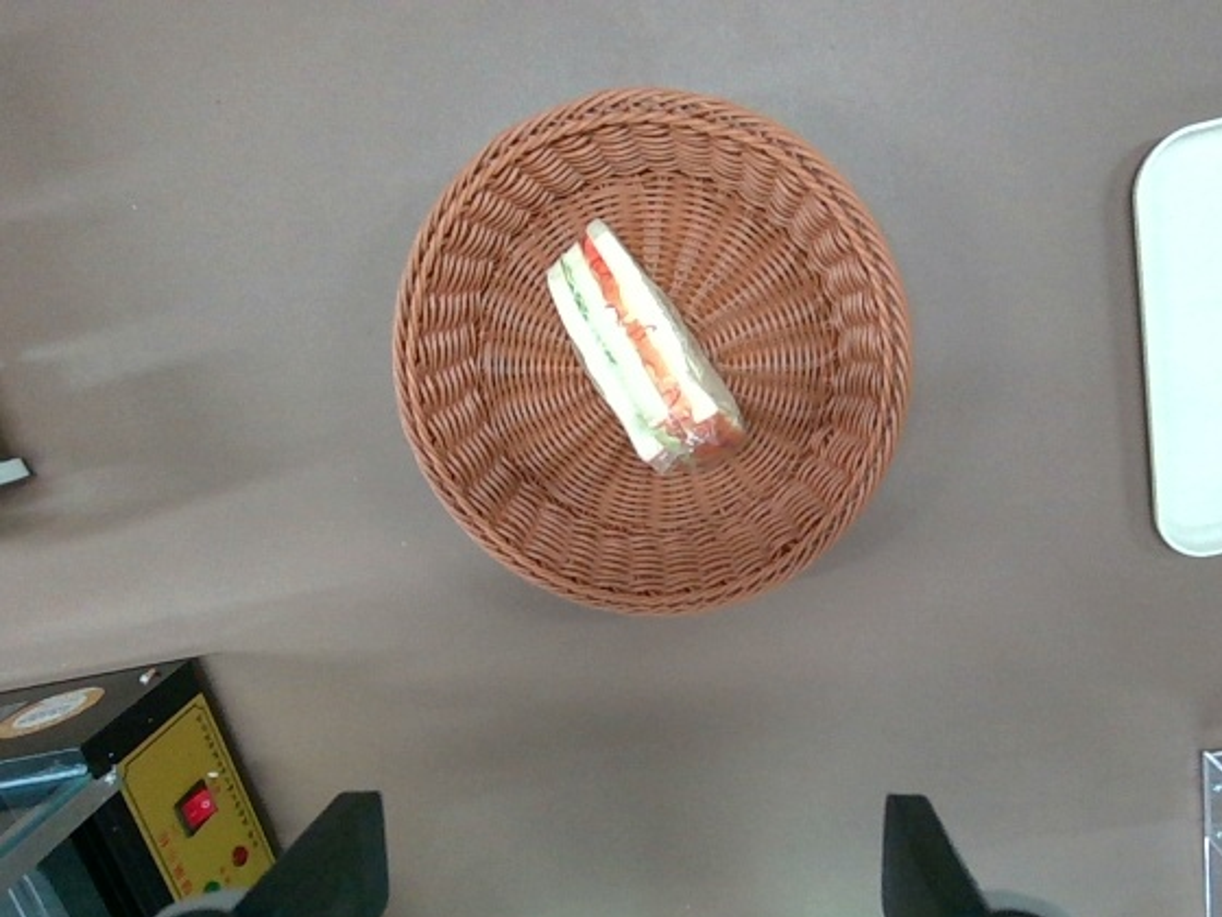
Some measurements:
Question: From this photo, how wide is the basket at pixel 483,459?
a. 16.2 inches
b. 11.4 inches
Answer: b.

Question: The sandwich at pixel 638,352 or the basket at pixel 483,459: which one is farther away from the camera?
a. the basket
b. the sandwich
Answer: a.

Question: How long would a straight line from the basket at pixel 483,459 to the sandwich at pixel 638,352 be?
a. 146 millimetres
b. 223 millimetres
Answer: a.

